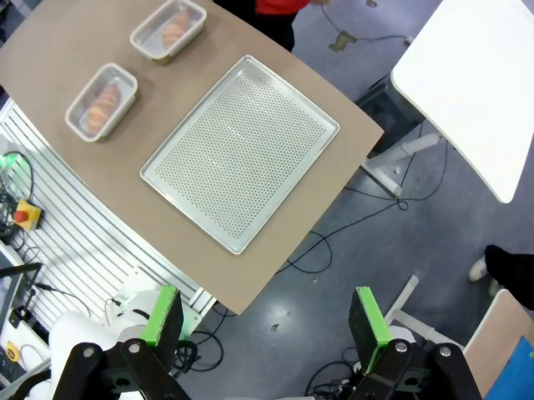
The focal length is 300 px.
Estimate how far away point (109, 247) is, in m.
0.798
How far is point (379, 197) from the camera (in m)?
1.671
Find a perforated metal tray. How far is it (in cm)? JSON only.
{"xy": [240, 150], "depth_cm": 70.5}
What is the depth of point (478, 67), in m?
0.797
